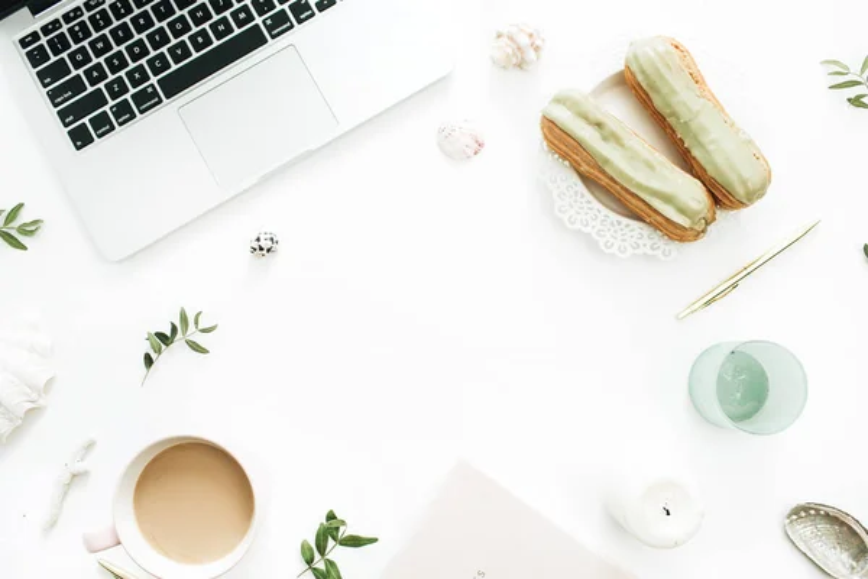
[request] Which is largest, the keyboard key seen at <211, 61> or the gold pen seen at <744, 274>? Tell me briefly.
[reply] That's the gold pen.
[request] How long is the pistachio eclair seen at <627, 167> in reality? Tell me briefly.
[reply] Estimated 5.9 inches.
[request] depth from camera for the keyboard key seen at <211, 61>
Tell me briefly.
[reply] The camera is 36.0 inches from the keyboard key seen at <211, 61>.
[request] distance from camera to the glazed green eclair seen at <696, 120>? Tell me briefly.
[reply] I'd estimate 34.9 inches.
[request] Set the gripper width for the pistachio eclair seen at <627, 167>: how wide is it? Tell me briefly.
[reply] About 1.8 inches, judging by the image.
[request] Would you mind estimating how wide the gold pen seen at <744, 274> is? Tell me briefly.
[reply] Maybe 0.3 inches.
